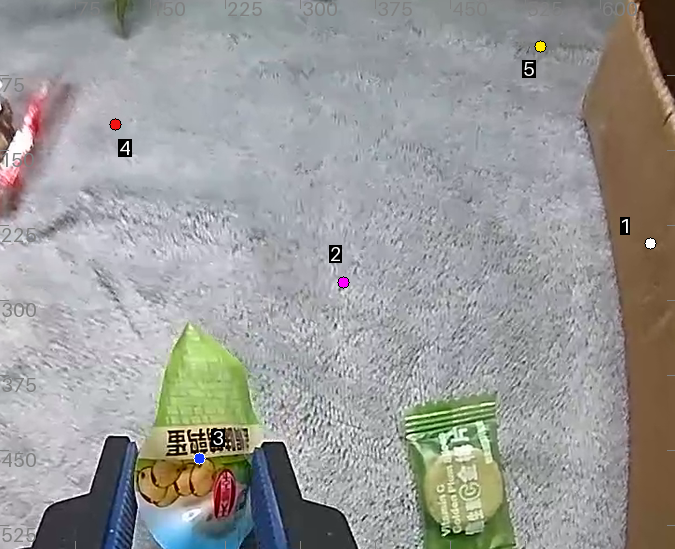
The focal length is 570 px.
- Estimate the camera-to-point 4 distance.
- 18.8 centimetres.
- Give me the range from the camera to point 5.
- 20.4 centimetres.
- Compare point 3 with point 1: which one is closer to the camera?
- Point 3.
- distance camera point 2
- 16.2 centimetres.
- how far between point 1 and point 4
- 17.3 centimetres.
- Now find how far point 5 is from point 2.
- 12.9 centimetres.
